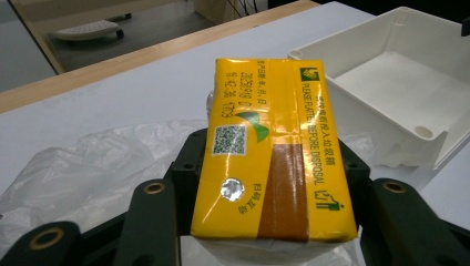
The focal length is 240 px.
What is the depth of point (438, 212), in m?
0.25
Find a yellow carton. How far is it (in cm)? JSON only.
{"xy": [273, 193], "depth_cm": 7.0}
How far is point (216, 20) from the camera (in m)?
1.85
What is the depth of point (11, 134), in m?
0.33
